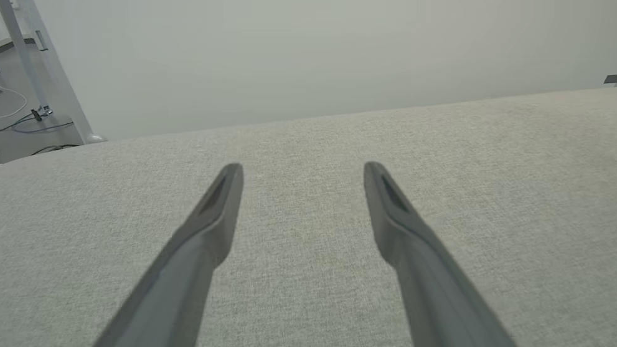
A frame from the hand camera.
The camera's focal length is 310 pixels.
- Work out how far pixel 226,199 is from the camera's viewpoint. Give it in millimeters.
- 85 millimeters.
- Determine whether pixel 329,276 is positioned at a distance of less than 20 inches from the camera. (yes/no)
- Yes.
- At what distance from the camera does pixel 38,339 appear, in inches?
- 6.7 inches.
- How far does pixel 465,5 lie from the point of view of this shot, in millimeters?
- 536 millimeters.
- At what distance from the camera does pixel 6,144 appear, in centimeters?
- 110.3 centimeters.
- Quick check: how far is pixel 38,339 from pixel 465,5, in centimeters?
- 70.4 centimeters.
